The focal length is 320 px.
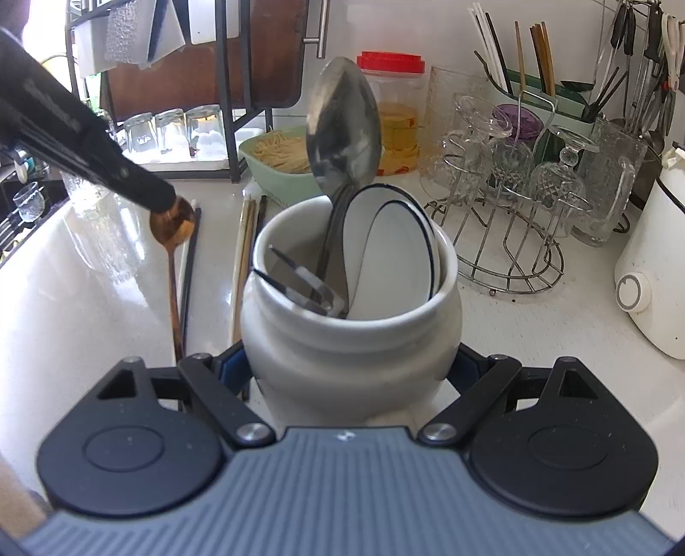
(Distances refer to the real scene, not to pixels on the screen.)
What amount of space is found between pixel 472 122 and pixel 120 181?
0.283 meters

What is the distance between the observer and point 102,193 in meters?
0.374

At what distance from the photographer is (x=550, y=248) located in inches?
12.00

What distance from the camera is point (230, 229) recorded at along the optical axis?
313 millimetres

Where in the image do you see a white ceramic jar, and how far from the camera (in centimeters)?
(342, 342), 7.7 centimeters

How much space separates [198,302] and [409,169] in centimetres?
33.0

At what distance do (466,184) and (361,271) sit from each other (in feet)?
0.833

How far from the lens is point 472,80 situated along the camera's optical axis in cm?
33.0

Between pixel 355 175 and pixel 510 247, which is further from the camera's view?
pixel 510 247

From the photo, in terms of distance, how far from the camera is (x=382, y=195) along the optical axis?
94mm

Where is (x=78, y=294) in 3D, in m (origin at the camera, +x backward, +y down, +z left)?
(-0.231, 0.032, 0.269)

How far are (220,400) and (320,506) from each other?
0.038 metres

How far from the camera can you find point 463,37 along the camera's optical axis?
0.354m

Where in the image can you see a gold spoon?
(173, 226)

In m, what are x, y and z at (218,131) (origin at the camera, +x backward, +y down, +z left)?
(-0.409, -0.195, 0.187)

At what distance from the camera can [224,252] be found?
0.937ft

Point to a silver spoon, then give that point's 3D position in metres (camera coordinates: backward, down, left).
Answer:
[345, 124], at (-0.097, -0.046, 0.000)

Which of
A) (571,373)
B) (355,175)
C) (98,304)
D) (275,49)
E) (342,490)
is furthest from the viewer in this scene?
(275,49)

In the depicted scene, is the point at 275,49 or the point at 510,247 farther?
the point at 275,49

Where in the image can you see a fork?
(308, 282)

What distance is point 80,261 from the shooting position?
0.266 m
